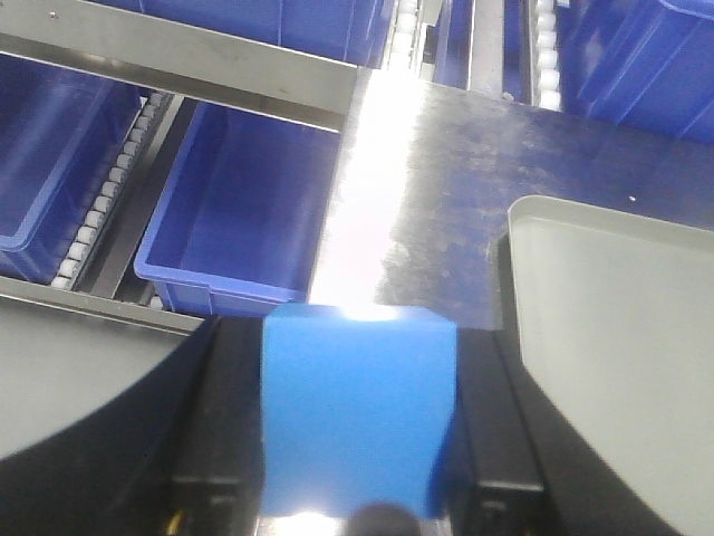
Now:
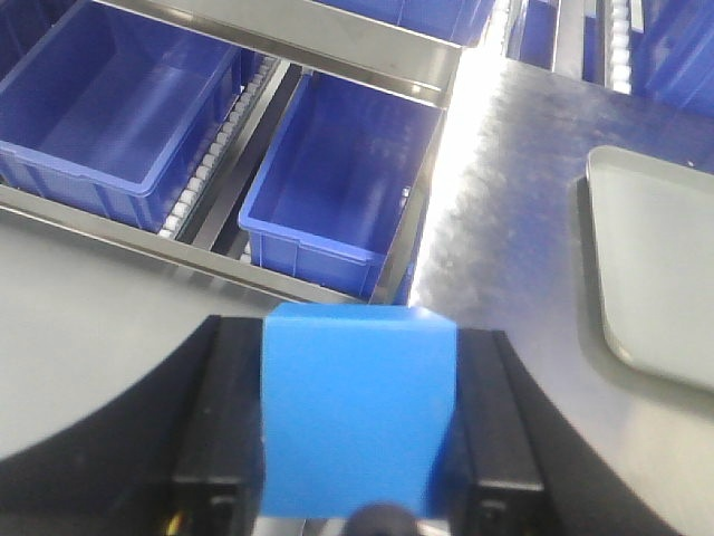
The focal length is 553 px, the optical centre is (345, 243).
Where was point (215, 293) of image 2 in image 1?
[134, 337]
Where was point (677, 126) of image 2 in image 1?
[615, 148]
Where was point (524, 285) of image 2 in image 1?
hidden
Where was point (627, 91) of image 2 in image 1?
[556, 103]
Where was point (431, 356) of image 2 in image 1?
moved
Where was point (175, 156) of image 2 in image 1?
[62, 194]
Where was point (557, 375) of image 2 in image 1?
out of view
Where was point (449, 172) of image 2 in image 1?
[338, 250]
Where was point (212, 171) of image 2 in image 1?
[116, 199]
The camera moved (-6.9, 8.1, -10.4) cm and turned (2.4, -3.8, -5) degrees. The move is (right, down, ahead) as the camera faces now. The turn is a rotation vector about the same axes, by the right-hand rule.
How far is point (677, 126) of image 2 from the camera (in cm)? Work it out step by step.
Same point in image 1: (615, 148)
Lens distortion: small
With the camera's turn undone = (615, 148) rotated by (-2.4, 3.8, 5) degrees = (667, 195)
Disparity in y = 195 − 126 = 69 px
Pixels from centre = 195 − 243 = -48 px
Depth = (focal length × move down − pixels from centre × move ahead) ÷ disparity = (553 × 8.1 − (-48) × (-10.4)) ÷ 69 = (4479.3 − 499.2) ÷ 69 = 3980.1 ÷ 69 = 57.7 cm
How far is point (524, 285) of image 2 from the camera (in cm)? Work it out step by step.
Same point in image 1: hidden, so can't triangulate
Estimated depth ≈ 40.2 cm
